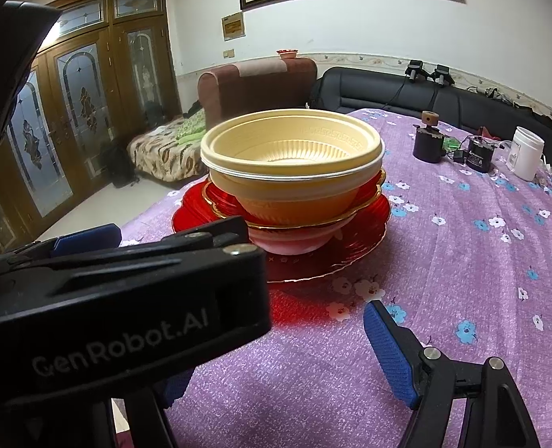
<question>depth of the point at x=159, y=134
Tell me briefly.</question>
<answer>The depth of the point at x=159, y=134 is 215.1 centimeters.</answer>
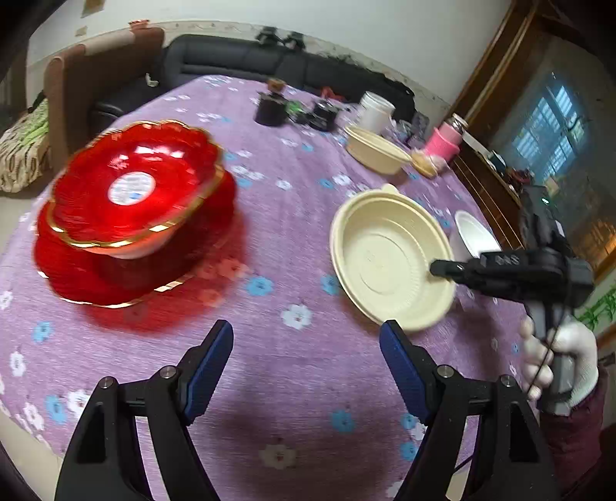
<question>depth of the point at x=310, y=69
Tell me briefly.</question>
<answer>The depth of the point at x=310, y=69 is 112.3 centimeters.</answer>
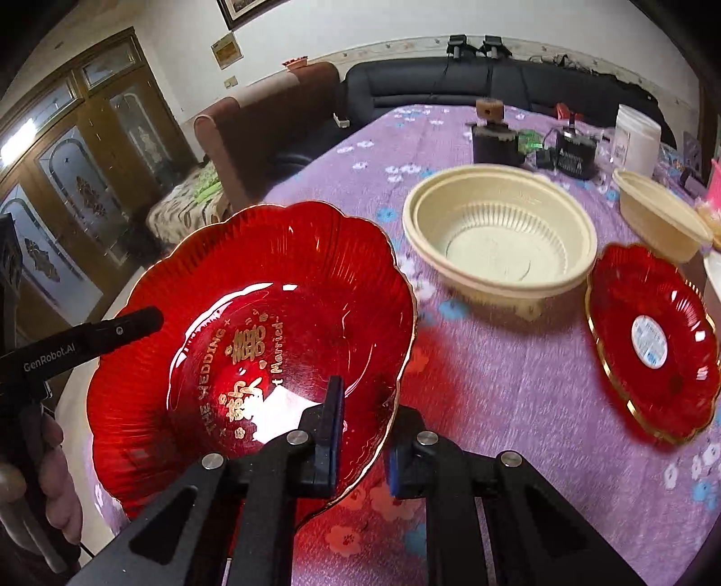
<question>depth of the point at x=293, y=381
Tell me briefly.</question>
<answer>The depth of the point at x=293, y=381 is 15.4 centimeters.</answer>
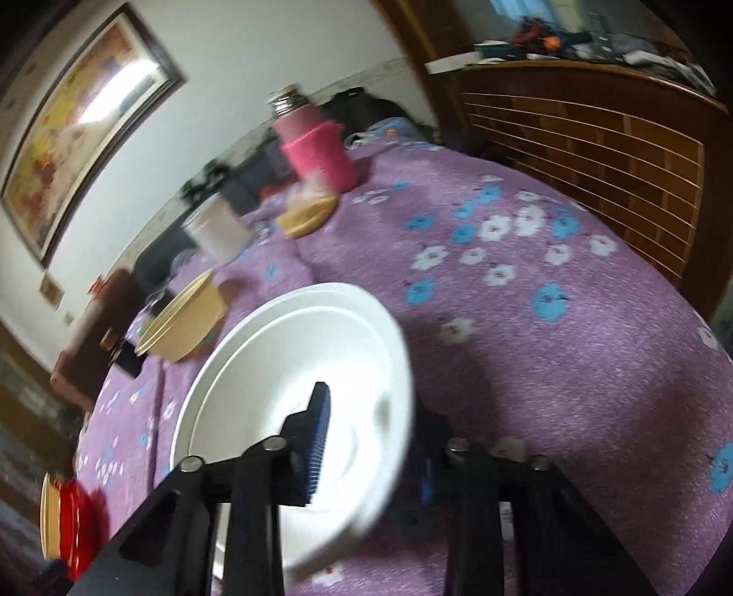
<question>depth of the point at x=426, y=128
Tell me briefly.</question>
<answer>The depth of the point at x=426, y=128 is 108.9 centimeters.</answer>
